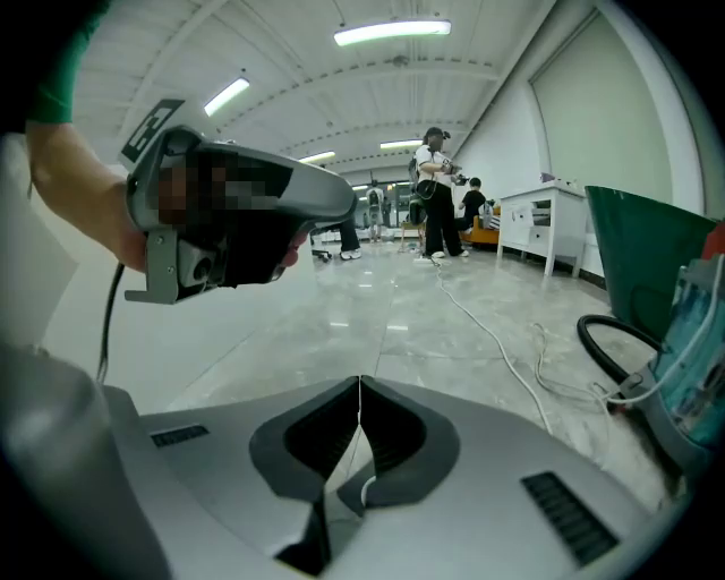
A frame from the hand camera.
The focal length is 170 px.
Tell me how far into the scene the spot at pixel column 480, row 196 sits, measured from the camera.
84.9in.
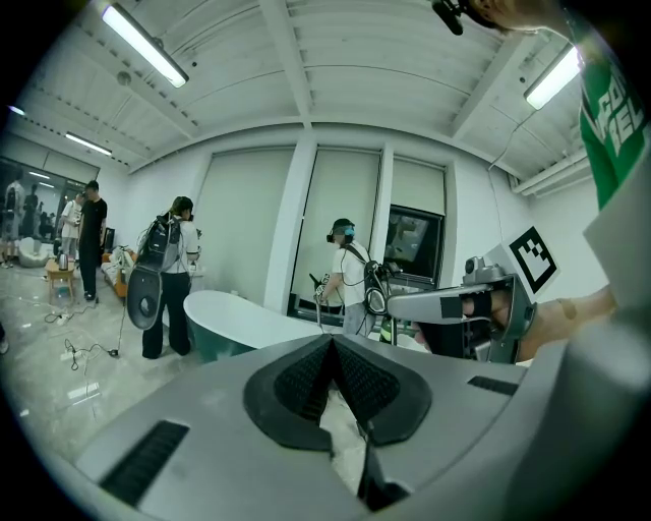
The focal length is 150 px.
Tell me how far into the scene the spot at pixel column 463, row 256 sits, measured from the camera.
50.8in.
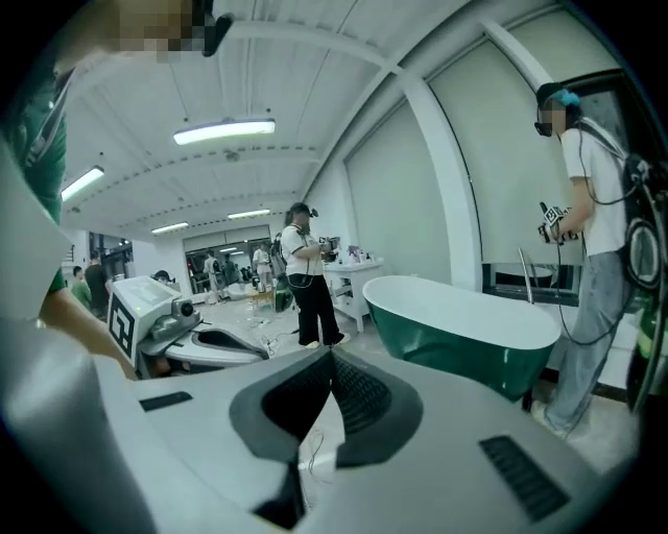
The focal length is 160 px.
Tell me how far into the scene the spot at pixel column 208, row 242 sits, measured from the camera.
157.1in.
